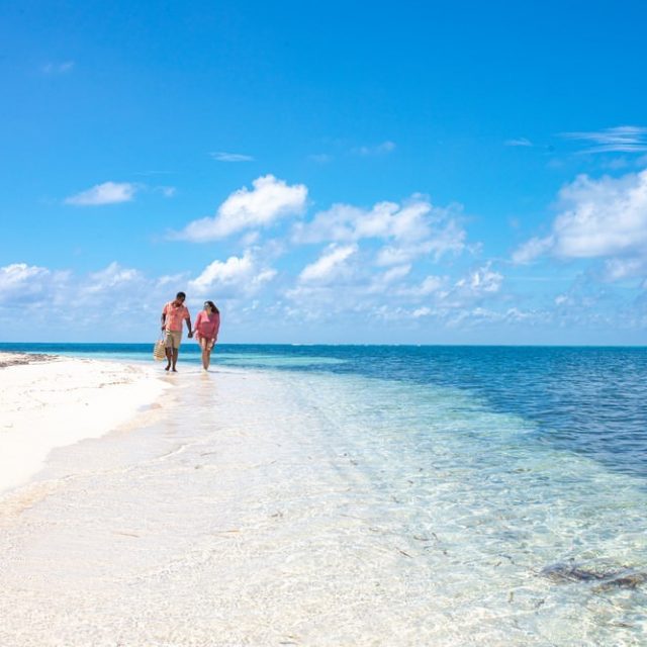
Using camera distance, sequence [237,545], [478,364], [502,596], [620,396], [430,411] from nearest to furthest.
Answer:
[502,596] < [237,545] < [430,411] < [620,396] < [478,364]

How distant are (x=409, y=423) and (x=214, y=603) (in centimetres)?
986

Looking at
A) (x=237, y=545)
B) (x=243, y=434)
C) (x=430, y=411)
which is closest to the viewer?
(x=237, y=545)

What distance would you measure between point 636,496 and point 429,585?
4.10 metres

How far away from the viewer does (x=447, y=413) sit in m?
15.5

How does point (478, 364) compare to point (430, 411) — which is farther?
point (478, 364)

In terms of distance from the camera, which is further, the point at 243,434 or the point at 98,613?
the point at 243,434

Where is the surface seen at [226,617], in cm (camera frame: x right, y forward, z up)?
(-56, 370, -171)

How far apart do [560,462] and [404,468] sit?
8.29 feet

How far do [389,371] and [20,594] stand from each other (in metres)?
34.7

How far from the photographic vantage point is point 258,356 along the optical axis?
68.1 metres

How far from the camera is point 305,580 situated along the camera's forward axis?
4.34 m

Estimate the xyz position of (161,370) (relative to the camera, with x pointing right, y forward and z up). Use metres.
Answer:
(-7.28, 28.56, -2.11)

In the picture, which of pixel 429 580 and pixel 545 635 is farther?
pixel 429 580

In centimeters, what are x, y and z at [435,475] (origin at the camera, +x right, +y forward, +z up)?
(143, 816, -195)

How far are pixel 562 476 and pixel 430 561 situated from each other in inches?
164

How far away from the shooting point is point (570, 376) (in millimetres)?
35594

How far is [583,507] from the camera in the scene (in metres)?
6.72

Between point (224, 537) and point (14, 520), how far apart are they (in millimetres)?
1802

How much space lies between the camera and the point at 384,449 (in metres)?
10.0

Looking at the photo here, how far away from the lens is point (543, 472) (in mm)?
8586

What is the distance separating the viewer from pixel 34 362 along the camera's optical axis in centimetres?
3017

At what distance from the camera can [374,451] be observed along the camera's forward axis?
9820 mm
